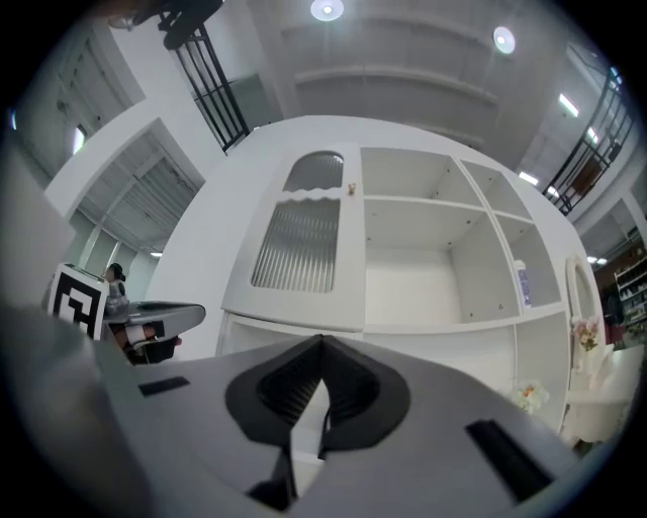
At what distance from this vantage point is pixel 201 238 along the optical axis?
779mm

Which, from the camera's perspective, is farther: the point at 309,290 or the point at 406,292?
the point at 406,292

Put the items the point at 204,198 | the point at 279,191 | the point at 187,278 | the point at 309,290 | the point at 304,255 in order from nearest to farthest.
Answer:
the point at 309,290
the point at 304,255
the point at 279,191
the point at 187,278
the point at 204,198

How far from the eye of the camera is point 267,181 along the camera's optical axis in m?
0.922

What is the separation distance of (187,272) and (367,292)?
0.924 m

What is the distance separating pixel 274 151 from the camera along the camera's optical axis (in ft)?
3.827

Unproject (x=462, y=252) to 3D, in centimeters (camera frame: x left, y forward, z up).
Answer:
(-49.5, 44.0, 2.2)

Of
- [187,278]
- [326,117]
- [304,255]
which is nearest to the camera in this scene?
[304,255]

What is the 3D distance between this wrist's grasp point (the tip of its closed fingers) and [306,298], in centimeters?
16.6

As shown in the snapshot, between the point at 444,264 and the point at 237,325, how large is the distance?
2.319 ft

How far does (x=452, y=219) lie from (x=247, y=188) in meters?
1.131

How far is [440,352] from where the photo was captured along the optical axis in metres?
0.382

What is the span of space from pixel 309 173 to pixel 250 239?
280 millimetres

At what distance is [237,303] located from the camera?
281mm

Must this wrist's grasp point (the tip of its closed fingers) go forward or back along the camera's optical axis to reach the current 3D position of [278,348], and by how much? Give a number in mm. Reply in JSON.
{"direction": "back", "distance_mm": 21}

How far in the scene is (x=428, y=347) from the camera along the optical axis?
1.306 ft

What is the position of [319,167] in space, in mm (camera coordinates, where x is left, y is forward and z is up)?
(17, 459, 300)

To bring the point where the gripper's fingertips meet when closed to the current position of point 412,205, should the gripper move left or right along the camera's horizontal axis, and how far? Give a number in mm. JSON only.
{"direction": "right", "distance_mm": 247}

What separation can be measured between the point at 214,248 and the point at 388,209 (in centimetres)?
83.6

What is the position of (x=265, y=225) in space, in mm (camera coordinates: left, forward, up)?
(152, 368, 85)

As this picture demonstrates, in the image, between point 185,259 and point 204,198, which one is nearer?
point 185,259

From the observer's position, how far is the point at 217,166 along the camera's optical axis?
4.256 ft

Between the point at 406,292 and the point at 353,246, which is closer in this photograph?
the point at 353,246

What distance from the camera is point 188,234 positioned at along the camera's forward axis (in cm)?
83.2

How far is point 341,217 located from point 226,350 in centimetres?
38.6

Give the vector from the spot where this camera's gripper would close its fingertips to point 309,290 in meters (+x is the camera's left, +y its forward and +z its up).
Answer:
(0.021, 0.173, -0.007)

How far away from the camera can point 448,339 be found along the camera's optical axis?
0.394m
